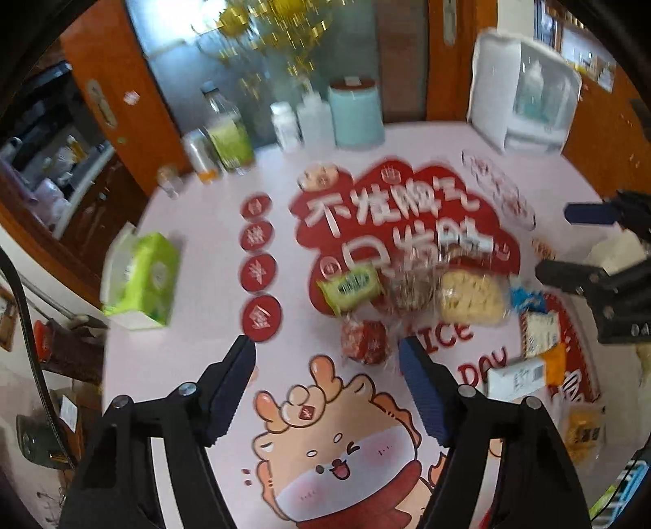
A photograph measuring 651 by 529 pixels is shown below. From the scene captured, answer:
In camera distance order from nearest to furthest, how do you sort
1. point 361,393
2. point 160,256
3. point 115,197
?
1. point 361,393
2. point 160,256
3. point 115,197

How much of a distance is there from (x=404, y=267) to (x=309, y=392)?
18.6 cm

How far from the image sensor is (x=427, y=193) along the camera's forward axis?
0.36 m

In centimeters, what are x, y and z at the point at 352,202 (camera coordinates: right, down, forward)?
(4.4, -11.3, 37.3)

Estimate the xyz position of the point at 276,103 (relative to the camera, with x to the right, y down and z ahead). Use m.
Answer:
(-0.104, -0.376, 0.445)

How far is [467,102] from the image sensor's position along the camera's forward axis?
44.4 centimetres

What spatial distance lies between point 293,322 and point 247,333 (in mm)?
59

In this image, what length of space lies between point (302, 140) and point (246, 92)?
177 mm

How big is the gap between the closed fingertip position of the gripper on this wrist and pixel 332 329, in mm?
147

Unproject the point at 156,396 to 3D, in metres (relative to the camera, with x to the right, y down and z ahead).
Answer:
(-0.226, 0.162, 0.252)

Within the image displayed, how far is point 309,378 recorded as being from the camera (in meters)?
0.25

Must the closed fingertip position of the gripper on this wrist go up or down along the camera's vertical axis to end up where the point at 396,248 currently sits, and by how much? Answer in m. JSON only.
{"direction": "up", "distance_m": 0.072}

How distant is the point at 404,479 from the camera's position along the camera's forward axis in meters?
0.18

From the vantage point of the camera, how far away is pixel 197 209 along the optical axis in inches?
16.81

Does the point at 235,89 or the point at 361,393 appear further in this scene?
the point at 235,89

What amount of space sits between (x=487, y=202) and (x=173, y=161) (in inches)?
25.91

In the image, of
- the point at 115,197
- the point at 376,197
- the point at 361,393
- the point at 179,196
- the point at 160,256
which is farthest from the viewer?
the point at 115,197

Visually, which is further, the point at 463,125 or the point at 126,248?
the point at 463,125

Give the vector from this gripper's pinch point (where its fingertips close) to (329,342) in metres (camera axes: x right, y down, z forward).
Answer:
(0.007, 0.038, 0.137)

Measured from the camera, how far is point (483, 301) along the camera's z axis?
0.24 m

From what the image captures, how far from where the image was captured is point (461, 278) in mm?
255

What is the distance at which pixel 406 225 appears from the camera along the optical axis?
13.25 inches

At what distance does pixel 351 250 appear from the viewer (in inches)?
12.88

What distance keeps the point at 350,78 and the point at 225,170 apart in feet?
1.04

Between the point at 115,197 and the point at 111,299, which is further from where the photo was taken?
the point at 115,197

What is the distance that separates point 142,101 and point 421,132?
0.62 m

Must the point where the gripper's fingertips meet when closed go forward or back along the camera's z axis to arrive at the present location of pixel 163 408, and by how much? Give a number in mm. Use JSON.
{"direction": "back", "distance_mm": 72}
